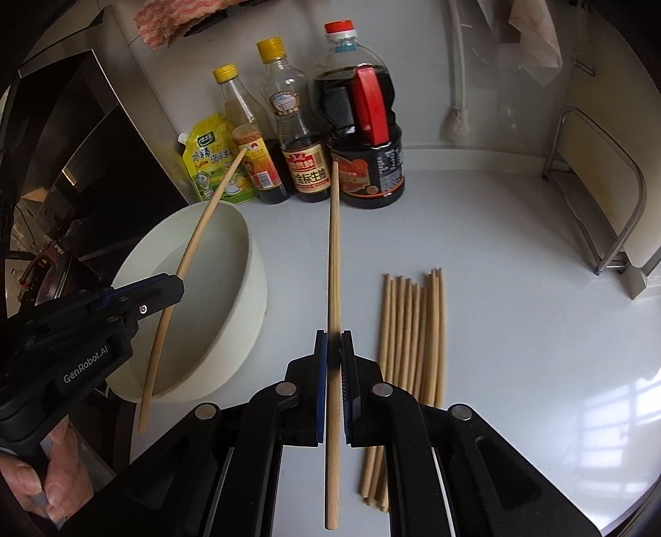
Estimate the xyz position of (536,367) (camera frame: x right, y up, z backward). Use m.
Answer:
(0.213, -0.089, -0.189)

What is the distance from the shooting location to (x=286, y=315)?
0.955 feet

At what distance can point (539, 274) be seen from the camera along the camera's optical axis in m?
0.239

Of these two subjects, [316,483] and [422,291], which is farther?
[422,291]

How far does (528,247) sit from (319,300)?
28.5 centimetres

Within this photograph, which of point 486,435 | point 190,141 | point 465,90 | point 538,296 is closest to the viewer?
point 486,435

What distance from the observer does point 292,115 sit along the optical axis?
26.7 cm

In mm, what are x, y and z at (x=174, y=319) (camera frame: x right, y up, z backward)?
(-213, -51, -295)

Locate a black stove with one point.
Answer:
(62, 165)

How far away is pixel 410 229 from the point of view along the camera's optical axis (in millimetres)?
318

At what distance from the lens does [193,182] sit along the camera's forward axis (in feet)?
1.358

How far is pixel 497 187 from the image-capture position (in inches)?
12.83

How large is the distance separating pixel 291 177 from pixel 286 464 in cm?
39.4

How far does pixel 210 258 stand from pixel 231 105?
223 millimetres

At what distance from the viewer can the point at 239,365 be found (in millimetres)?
252

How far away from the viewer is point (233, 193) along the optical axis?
42.2cm

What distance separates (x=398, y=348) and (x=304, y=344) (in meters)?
0.099

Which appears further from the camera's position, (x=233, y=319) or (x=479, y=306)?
(x=479, y=306)

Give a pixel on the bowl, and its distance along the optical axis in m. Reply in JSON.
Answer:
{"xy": [248, 281], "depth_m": 0.230}
